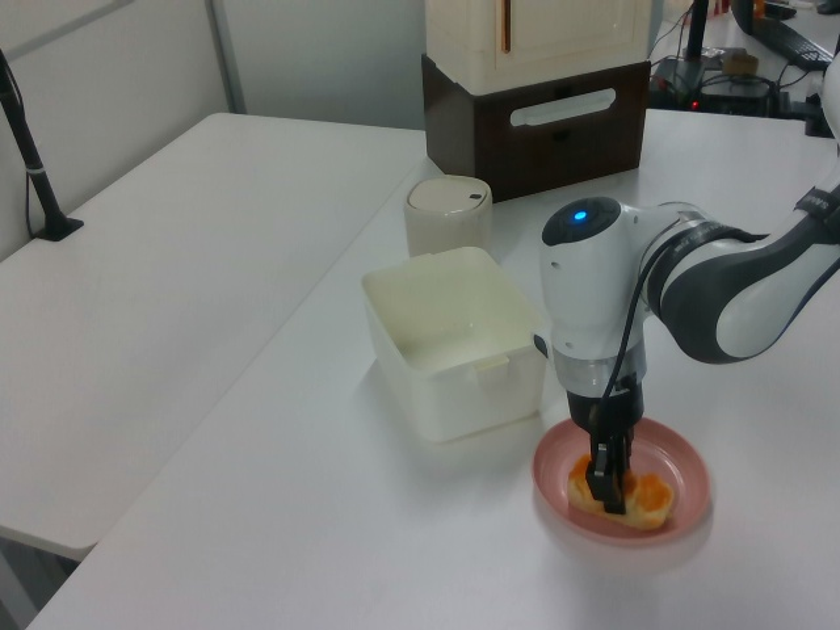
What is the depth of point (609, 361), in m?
0.734
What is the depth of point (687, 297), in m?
0.645
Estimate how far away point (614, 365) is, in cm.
73.8
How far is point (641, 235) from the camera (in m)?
0.703
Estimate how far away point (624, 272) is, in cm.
69.4
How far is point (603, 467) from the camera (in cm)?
79.8
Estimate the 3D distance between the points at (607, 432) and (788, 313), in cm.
22.1
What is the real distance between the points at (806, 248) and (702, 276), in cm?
8.0
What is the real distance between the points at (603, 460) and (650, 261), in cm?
21.6
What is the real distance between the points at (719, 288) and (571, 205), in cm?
15.3
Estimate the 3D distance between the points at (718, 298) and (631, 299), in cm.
9.5
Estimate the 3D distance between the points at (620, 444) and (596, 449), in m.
0.029
